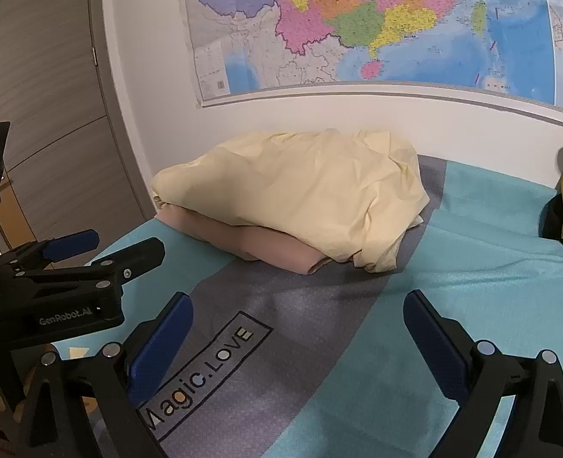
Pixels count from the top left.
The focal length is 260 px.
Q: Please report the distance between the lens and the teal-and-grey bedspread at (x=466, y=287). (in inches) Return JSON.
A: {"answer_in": 7.7}
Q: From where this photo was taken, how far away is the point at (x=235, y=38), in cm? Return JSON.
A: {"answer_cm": 43.0}
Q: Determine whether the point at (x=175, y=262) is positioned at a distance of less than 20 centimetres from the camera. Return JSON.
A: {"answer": false}
